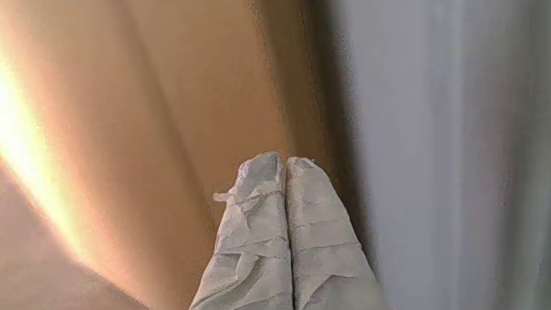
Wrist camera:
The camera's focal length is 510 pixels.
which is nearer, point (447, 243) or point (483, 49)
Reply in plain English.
Checking point (447, 243) against point (483, 49), the one with less depth is point (483, 49).
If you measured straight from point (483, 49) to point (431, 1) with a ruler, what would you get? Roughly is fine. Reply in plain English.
The distance from point (483, 49) to point (431, 1) is 5 centimeters.
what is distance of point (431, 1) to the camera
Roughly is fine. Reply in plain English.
From where the picture was taken, point (431, 1) is about 40 centimeters away.
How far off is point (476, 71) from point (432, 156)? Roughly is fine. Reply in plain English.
The real-world distance between point (432, 156) and point (476, 71) is approximately 9 centimeters.
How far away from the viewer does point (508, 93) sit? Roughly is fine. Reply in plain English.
From the lens, point (508, 93) is about 41 centimeters away.
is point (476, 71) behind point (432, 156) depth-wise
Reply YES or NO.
NO
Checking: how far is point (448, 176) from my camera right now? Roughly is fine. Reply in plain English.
From the viewpoint of this photo, point (448, 176) is 48 centimeters away.
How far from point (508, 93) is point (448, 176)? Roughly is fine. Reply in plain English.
Measured in 3D, the distance from point (448, 176) to point (508, 93) is 10 centimeters.
